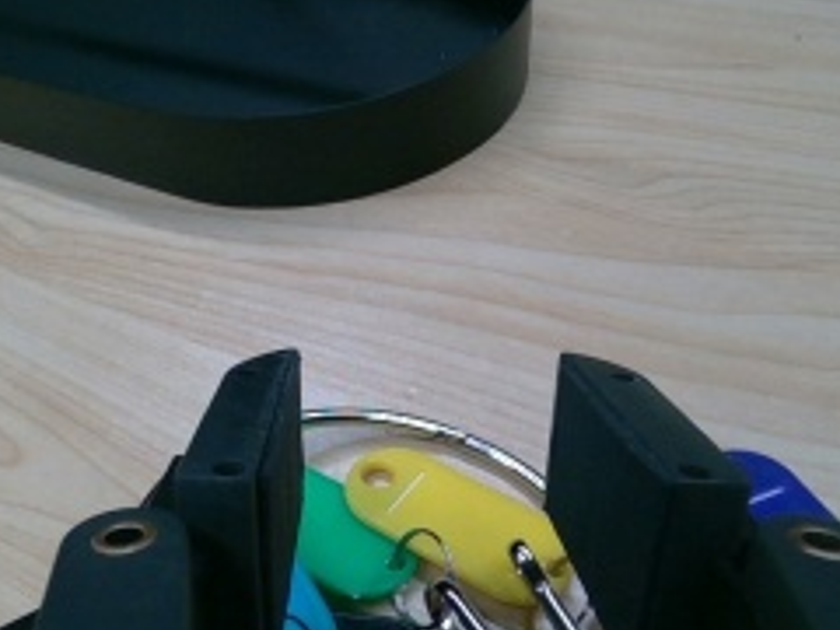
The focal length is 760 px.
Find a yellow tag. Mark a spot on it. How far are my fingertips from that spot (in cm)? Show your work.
Where the fingertips would meet: at (426, 432), depth ≈ 11.2 cm
Yellow tag: at (411, 491), depth ≈ 15.1 cm
Ahead = object depth - fingertip depth = 15.1 - 11.2 = 3.9 cm
Right of the fingertips ≈ 0.0 cm
Down from the fingertips ≈ 1.4 cm
Total distance = sqrt(ahead^2 + right^2 + down^2) = sqrt(3.9^2 + 0.0^2 + 1.4^2) = 4.1 cm
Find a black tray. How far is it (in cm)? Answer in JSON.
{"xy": [239, 85], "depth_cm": 27.2}
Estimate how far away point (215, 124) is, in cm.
20.5
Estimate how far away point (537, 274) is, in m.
0.20
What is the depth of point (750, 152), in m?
0.22
